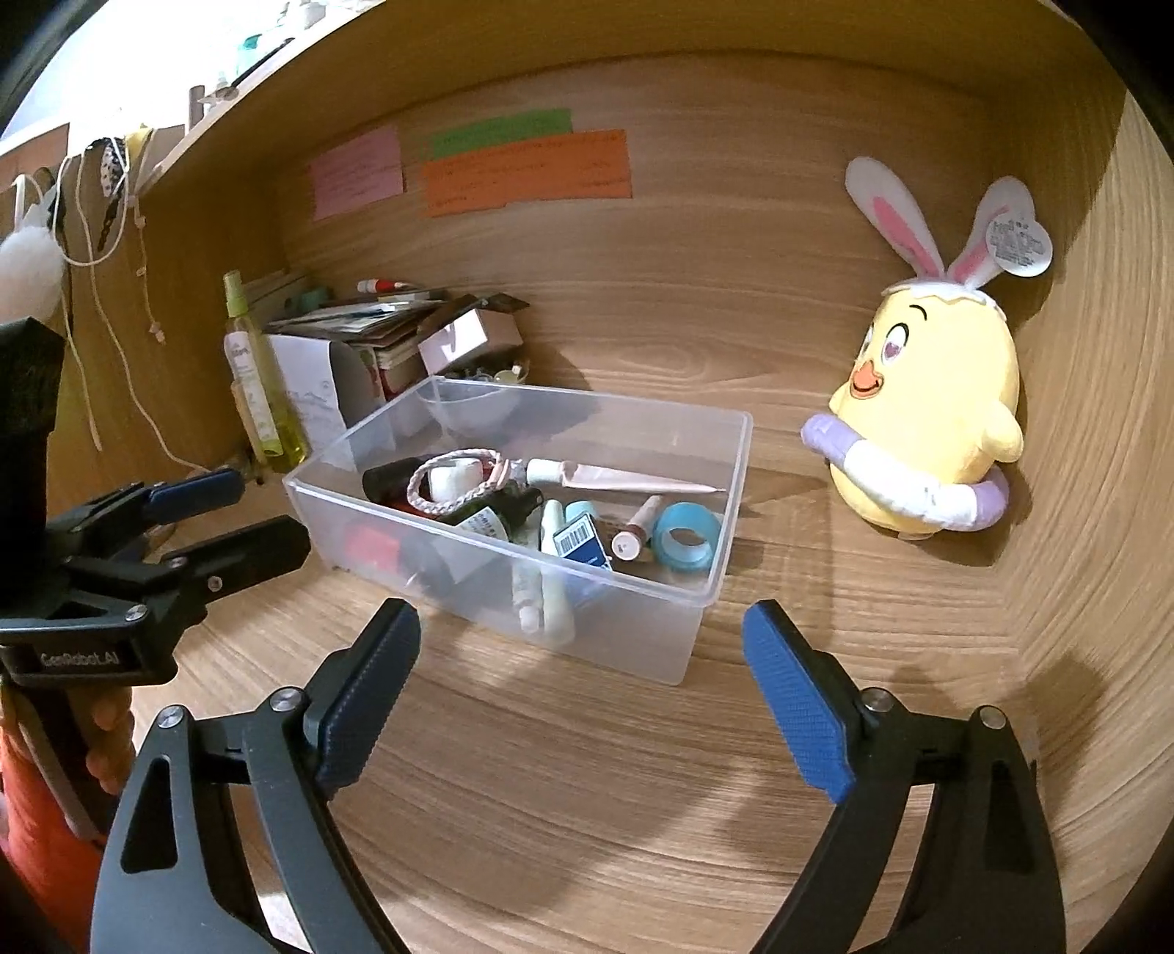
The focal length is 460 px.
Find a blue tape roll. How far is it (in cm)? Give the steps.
Position in the image: (690, 558)
Opposite edges: (676, 570), (693, 502)
Span in pixels = sqrt((693 - 676)**2 + (570 - 502)**2) = 70 px
Actual span ~ 4.0 cm
Distance = focal length * actual span / span in pixels = 460 * 4.0 / 70 = 26.3 cm
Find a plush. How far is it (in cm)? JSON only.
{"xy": [919, 425], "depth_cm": 20.4}
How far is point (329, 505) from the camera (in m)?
0.231
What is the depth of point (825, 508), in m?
0.302
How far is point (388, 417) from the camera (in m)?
0.317
